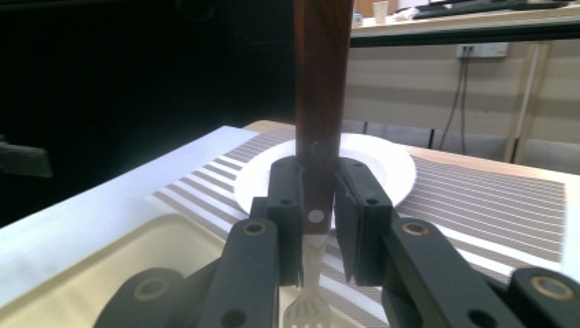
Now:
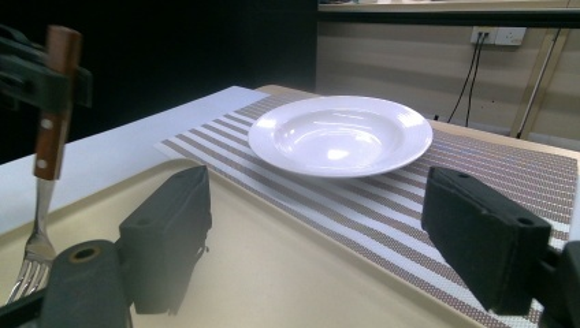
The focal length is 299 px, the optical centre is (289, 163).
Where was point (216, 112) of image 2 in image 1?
[206, 157]
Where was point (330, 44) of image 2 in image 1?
hidden
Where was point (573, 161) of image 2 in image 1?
[562, 186]
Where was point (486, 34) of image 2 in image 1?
[470, 48]
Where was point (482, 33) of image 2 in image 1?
[466, 47]
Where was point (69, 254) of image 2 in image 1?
on the gripper
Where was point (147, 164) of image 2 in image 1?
[137, 220]
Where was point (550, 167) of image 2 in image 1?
[539, 195]
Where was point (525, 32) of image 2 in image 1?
[509, 43]
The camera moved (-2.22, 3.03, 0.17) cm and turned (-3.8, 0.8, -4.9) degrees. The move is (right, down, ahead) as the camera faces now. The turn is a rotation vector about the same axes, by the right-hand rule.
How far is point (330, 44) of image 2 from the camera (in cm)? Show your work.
Same point in image 1: hidden, so can't triangulate
Depth by eye ~ 166.1 cm
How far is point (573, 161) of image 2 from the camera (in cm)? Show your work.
Same point in image 1: (562, 186)
Lens distortion: small
Without the rotation = (562, 186) rotated by (3.8, -0.8, 4.9) degrees = (551, 189)
Shift in y = 189 - 161 = 28 px
Pixels from centre = 189 - 163 = 26 px
Depth = (focal length * move down - pixels from centre * move ahead) / shift = (299 * 3.03 - 26 * 0.17) / 28 = (905.97 - 4.42) / 28 = 901.55 / 28 = 32.2 cm
